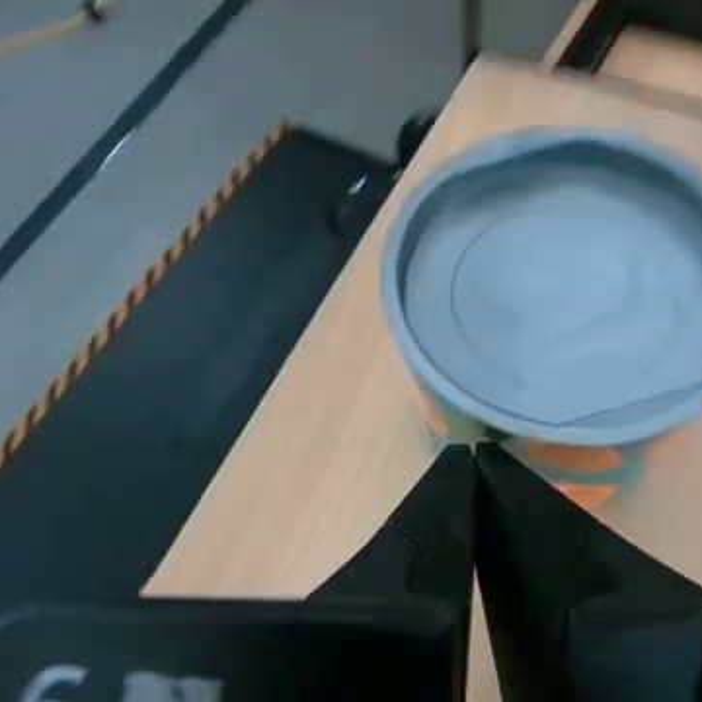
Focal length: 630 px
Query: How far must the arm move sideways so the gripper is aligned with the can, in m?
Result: right by 0.021
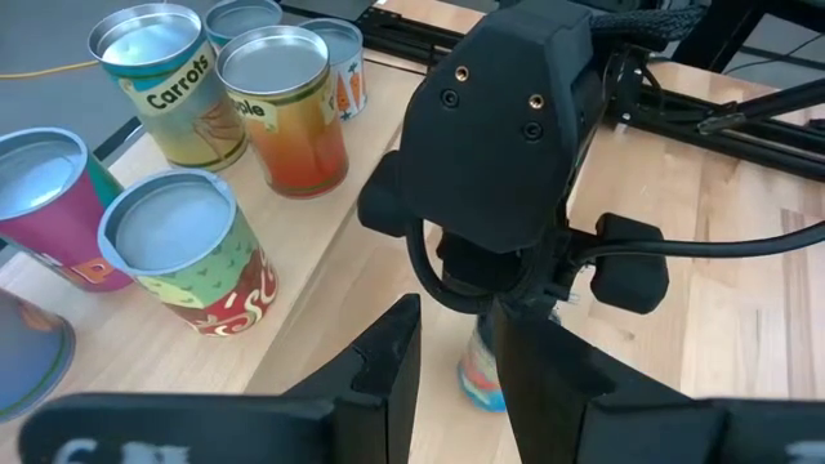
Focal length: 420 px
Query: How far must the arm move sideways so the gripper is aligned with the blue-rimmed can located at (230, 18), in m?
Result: left by 0.173
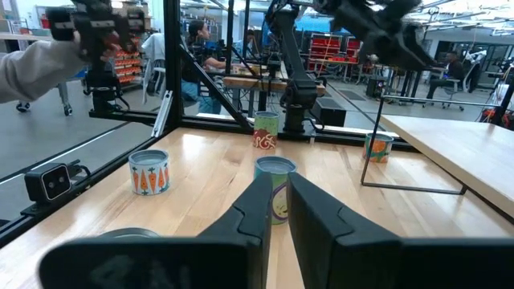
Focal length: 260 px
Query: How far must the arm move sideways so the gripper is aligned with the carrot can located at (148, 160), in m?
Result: left by 0.195
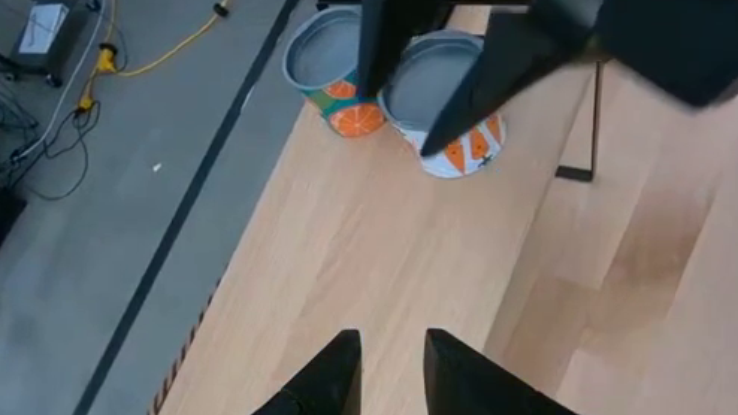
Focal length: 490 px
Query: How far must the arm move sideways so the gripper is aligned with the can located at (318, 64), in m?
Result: left by 0.028
